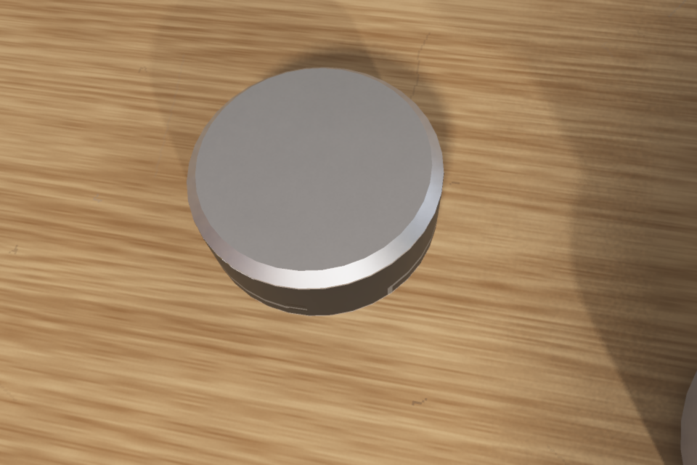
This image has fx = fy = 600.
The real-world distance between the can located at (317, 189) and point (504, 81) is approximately 10.6 centimeters.
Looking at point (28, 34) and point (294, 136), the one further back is point (28, 34).
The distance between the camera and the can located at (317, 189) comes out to 18.8 centimeters.
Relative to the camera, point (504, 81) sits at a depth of 24.6 centimeters.
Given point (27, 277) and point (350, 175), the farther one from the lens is point (27, 277).
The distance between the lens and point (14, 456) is 19.2 centimeters.
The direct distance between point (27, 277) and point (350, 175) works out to 12.7 centimeters.
